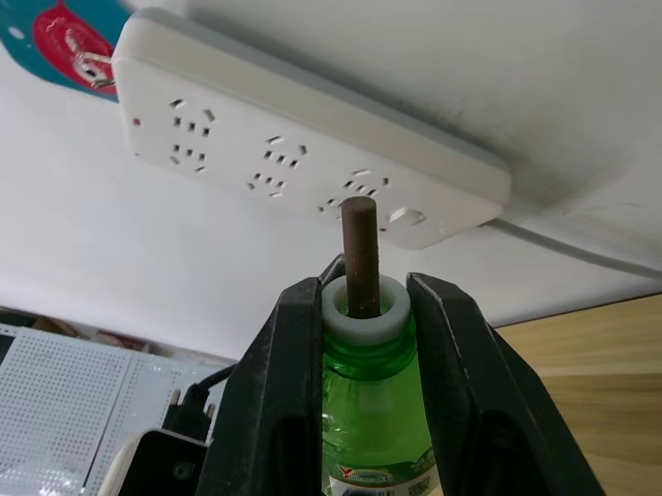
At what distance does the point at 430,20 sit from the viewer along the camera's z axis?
146 millimetres

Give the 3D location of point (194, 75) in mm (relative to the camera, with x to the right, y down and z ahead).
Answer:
(-52, -66, 152)

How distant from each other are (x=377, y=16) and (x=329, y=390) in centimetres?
13.5

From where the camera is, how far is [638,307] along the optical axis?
0.976ft

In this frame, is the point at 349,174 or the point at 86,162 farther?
the point at 86,162

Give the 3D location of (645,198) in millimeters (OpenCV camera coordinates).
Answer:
(166, -27, 212)

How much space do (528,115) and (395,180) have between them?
0.213 feet

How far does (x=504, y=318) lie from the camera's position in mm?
439

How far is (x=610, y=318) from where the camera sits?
31.7 centimetres

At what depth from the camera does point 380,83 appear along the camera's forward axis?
17.9 cm

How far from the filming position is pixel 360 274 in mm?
86

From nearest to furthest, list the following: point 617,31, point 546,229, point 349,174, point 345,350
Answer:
point 345,350 → point 617,31 → point 349,174 → point 546,229

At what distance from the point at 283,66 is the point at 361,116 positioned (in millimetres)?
38

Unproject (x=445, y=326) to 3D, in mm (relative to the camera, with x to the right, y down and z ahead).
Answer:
(20, 14, 73)

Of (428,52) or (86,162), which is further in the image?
(86,162)

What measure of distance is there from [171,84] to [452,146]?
0.123 m

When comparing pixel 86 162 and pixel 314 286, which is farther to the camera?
pixel 86 162

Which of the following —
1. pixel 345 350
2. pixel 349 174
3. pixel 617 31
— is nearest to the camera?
pixel 345 350

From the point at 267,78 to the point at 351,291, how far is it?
0.109 m

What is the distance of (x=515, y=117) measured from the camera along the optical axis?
181 mm

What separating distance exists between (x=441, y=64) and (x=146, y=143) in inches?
5.56

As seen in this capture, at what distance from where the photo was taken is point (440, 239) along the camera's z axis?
23.4cm

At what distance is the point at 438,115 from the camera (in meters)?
0.189
